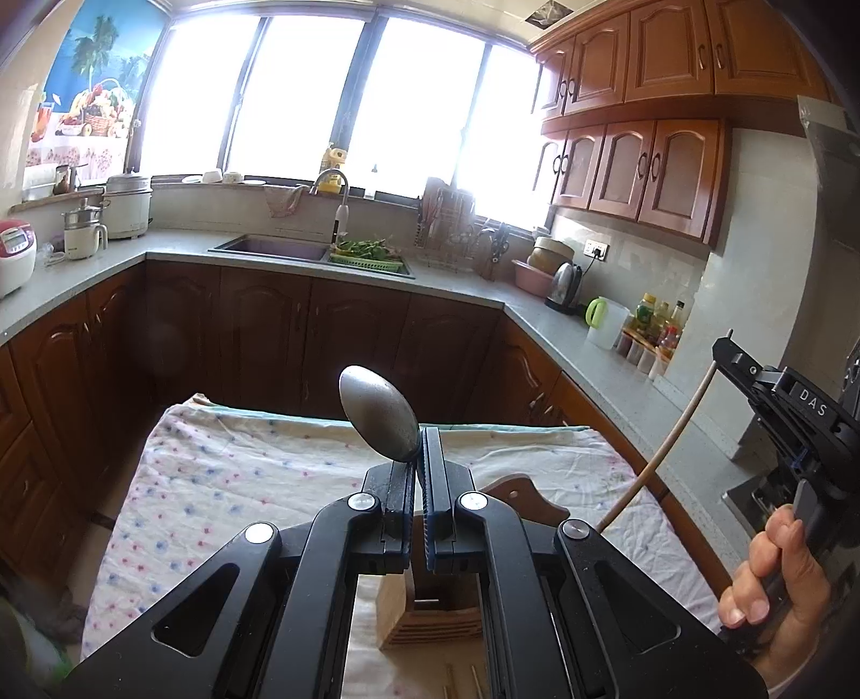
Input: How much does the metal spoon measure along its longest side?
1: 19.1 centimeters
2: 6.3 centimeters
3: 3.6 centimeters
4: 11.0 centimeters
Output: 3
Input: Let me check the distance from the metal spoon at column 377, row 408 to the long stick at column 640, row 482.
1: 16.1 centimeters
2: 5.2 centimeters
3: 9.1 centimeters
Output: 1
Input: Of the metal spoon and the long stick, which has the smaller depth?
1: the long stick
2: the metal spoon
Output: 2
